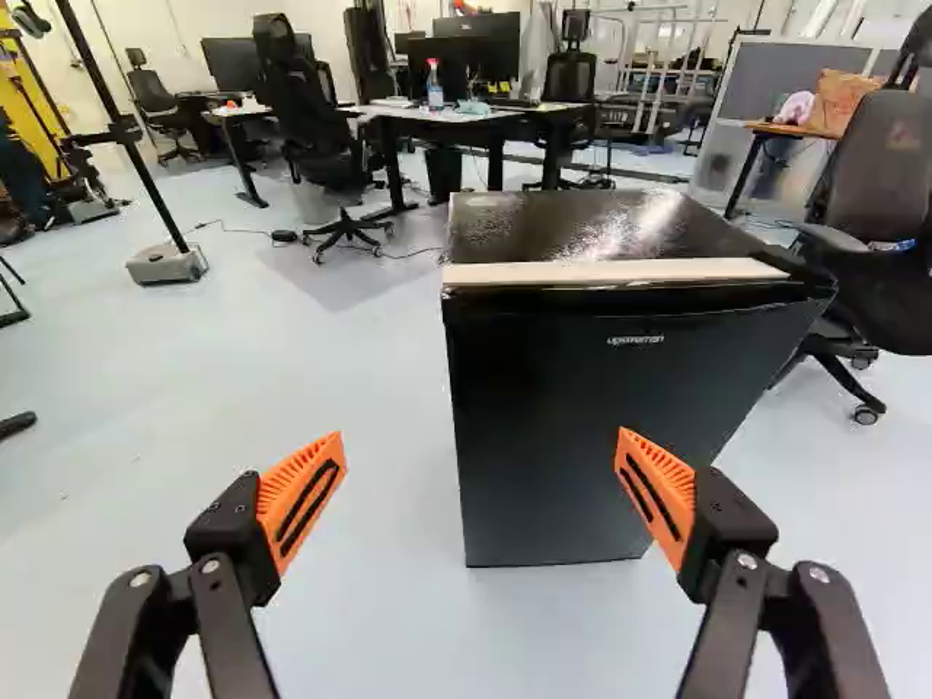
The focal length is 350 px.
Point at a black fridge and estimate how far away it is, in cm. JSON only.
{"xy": [574, 348], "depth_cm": 44.1}
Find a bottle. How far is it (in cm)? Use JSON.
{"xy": [434, 91], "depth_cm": 188.5}
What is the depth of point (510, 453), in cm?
58.1
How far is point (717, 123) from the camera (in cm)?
278.0
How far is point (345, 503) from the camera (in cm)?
104.7
